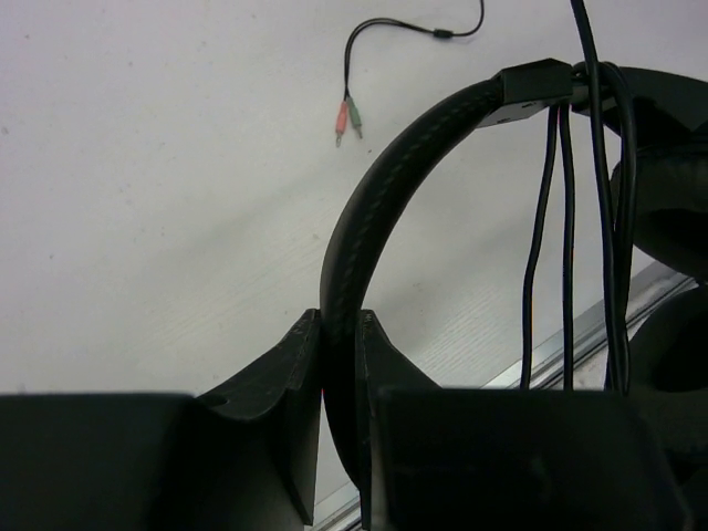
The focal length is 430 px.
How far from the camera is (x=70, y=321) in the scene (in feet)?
1.282

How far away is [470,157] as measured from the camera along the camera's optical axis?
1.469ft

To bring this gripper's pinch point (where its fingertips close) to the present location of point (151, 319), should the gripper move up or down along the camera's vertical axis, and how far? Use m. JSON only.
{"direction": "down", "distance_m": 0.028}

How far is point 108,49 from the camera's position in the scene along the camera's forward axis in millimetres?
427

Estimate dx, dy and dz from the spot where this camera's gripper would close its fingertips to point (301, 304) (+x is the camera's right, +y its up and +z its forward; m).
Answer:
(-0.047, -0.015, 0.263)

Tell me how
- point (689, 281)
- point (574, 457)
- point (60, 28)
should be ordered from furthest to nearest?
point (689, 281) > point (60, 28) > point (574, 457)

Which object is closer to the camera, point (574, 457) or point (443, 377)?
point (574, 457)

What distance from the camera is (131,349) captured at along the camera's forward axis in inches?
15.48

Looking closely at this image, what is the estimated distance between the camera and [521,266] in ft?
1.437

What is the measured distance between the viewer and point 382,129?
44.3 centimetres

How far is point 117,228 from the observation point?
15.97 inches

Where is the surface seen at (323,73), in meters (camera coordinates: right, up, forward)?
(-0.035, 0.205, 0.445)

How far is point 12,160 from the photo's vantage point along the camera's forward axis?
1.327ft

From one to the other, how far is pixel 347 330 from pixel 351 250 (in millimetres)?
22

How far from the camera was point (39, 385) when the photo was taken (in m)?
0.382

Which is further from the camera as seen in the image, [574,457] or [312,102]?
[312,102]

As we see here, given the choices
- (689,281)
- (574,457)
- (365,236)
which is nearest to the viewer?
(574,457)

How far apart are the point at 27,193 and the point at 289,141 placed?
0.824 ft

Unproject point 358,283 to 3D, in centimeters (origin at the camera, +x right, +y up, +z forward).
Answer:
(0.1, -0.3, 12.1)

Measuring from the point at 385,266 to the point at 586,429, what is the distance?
0.393 meters

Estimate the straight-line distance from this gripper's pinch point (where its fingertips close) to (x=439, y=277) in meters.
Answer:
0.292

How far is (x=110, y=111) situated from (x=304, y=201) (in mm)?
211

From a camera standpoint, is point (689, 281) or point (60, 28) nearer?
point (60, 28)

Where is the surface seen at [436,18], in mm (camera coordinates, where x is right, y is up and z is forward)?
(86, 275, 465)

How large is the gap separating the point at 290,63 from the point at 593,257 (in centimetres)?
37.3

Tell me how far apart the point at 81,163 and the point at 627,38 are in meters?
0.598

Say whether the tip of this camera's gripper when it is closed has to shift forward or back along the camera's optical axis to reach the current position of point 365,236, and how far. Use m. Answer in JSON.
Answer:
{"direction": "back", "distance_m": 0.031}
